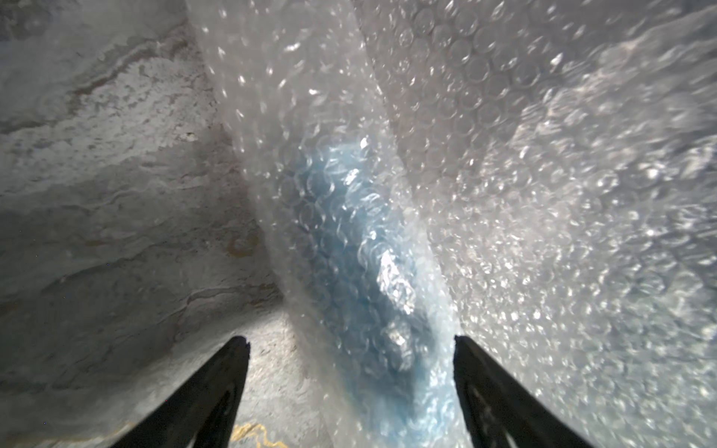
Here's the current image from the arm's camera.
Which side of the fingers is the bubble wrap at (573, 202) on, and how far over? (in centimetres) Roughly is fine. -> 8 cm right
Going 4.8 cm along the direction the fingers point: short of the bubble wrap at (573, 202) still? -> Nope
